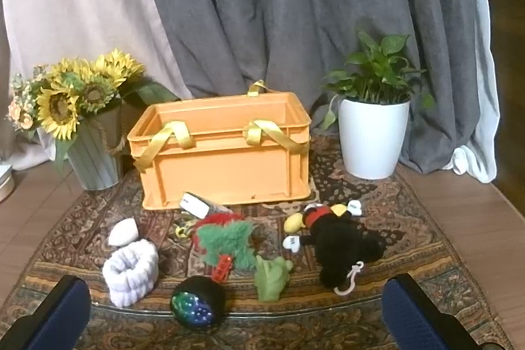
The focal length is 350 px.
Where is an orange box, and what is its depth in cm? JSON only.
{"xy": [226, 151], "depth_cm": 55.9}
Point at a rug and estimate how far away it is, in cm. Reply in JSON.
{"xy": [289, 346], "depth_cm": 34.8}
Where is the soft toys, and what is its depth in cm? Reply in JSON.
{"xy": [231, 243], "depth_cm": 45.0}
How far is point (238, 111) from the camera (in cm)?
69.7
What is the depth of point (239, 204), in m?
0.608
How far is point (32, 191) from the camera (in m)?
0.721
